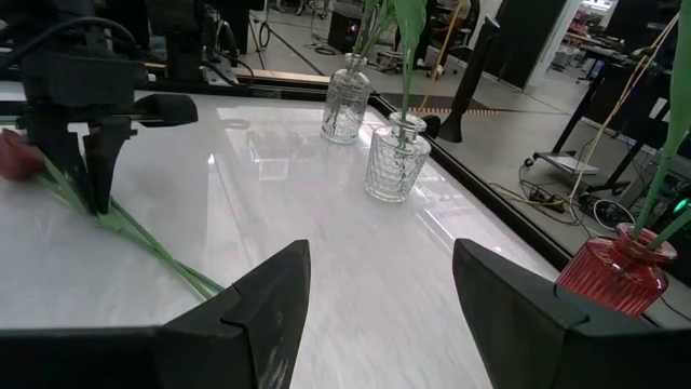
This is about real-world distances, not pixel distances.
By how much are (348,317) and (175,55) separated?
1.676 feet

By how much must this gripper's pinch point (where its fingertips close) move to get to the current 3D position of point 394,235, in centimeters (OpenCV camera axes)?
(3.8, 2.6, 28.8)

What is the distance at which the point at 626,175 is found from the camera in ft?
9.56

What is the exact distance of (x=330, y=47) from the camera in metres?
5.19

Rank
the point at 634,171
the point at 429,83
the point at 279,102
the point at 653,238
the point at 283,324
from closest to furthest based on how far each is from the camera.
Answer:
the point at 283,324 → the point at 653,238 → the point at 279,102 → the point at 634,171 → the point at 429,83

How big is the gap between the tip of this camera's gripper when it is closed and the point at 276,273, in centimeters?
4.1

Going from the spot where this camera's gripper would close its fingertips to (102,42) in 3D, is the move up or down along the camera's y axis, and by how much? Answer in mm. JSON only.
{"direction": "up", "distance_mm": 143}

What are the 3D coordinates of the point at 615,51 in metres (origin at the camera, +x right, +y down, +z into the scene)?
(1.888, -1.031, 2.466)

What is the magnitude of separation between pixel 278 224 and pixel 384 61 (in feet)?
16.46

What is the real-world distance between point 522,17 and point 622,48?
10.256ft

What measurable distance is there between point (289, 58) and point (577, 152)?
3.29 m

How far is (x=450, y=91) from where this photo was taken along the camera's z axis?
14.382ft

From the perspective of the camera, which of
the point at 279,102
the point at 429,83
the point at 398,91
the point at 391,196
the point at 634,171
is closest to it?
the point at 391,196

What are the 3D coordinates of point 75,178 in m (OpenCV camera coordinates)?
(-0.227, -0.014, 0.283)

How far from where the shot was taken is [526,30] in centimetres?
515.0

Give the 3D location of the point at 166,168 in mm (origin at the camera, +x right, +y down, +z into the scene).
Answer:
(-217, -32, 406)

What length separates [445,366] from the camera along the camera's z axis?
10.67 inches

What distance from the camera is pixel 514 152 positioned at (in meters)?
3.24

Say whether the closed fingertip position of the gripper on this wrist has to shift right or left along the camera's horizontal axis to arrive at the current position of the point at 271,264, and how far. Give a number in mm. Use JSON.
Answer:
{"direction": "left", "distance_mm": 30}

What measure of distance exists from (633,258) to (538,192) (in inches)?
105.91

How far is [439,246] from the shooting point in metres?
0.40

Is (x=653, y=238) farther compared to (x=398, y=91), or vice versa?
(x=398, y=91)

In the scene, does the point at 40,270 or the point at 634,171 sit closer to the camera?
the point at 40,270

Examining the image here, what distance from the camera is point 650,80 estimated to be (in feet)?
7.34

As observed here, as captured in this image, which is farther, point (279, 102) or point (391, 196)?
point (279, 102)

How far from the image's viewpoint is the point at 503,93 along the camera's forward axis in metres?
5.17

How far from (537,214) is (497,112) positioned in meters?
2.28
